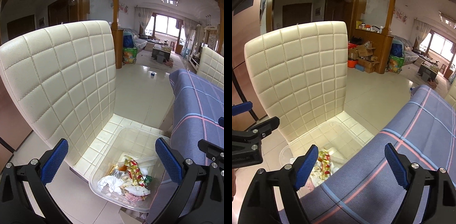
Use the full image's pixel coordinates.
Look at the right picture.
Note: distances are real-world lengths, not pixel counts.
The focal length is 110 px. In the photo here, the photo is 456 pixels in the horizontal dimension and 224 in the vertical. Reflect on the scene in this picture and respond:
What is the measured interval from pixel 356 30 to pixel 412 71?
2.011 meters

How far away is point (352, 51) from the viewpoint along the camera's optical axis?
1.926 metres

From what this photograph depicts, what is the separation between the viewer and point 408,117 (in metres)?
0.237

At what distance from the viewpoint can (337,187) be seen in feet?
0.435

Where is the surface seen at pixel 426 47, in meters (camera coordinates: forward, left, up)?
(3.368, -4.009, 3.317)

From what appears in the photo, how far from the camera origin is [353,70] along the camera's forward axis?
2066 mm

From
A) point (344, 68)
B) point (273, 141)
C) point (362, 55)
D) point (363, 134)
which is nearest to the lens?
point (344, 68)

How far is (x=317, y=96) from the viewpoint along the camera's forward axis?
0.452 meters

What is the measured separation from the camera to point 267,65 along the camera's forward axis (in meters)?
0.237

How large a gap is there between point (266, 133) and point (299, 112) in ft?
1.148

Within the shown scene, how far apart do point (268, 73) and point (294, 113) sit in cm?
20.9

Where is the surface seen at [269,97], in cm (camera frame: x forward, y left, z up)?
(29.2, 25.5, 5.2)

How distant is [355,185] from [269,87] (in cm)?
35.7

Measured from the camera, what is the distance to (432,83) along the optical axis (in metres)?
2.100

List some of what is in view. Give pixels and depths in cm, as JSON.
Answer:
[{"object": "blue plaid tablecloth", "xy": [429, 138], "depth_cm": 19.3}]

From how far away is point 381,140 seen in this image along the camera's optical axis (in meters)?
0.198

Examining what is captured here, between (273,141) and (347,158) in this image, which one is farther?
(273,141)

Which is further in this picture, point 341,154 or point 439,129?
point 341,154
